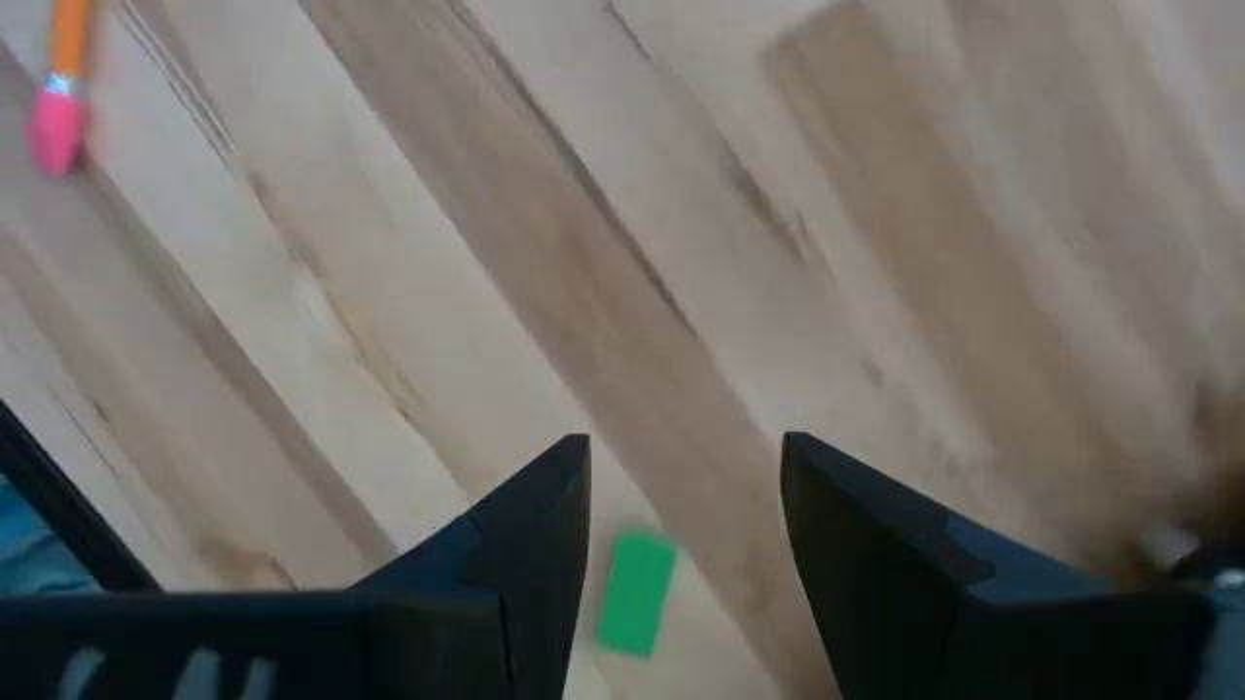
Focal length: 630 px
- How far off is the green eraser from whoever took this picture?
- About 21.3cm.
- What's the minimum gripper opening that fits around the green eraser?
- About 2.1cm.
